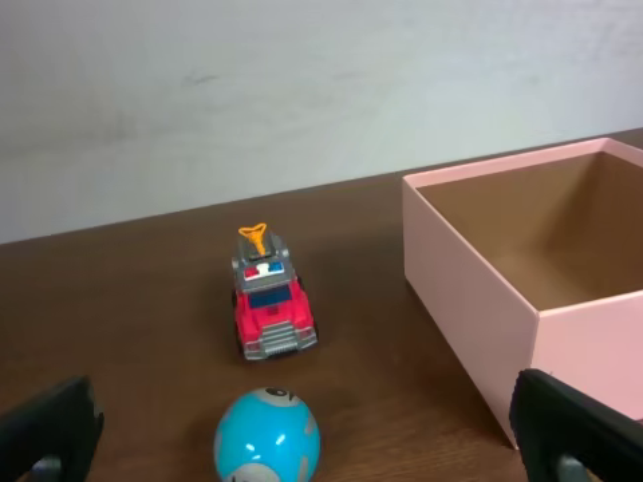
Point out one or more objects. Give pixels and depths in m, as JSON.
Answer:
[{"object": "red toy truck", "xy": [269, 311], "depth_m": 0.332}, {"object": "blue ball", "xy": [265, 438], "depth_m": 0.225}]

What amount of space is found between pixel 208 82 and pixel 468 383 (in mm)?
460

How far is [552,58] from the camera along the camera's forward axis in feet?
1.987

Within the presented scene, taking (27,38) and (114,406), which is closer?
(114,406)

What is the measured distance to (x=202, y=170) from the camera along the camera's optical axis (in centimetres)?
60.2

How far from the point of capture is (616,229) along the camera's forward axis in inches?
15.27

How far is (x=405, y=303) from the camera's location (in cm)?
38.8

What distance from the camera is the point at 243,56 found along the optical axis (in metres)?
0.542

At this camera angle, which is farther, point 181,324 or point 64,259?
point 64,259

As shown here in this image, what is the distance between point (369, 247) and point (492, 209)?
137mm

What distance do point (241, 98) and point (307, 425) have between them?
17.57 inches

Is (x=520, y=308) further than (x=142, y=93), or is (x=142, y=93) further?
(x=142, y=93)

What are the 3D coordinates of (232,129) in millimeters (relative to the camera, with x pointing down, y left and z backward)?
(-150, 120, -582)

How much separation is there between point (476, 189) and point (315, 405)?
223 mm

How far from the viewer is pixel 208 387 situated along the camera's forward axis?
12.98 inches

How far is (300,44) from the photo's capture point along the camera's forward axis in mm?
546

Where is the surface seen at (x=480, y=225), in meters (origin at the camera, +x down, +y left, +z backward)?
(-0.014, -0.144, -0.399)

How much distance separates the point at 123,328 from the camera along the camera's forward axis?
404 mm
